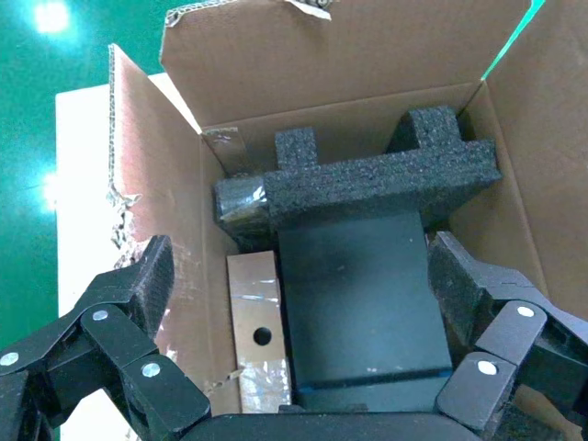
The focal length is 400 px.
### Need depth of the surface at x=389, y=366 from the camera.
432 millimeters

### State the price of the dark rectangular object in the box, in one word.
Unknown

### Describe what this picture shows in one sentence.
An open cardboard box holding a dark flat rectangular object, a piece of dark foam and a smaller brown box with a round hole, seen between black gripper fingers above a green floor.

### Is it the case that the surface at x=277, y=196 is closer to the camera than the surface at x=102, y=31? Write 1 for yes and 0 for no.
1

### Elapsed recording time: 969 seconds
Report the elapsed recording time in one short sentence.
The elapsed recording time is 969 seconds.

### How much more depth does the dark slab at x=363, y=313 have than the surface at x=449, y=43?
142 millimeters

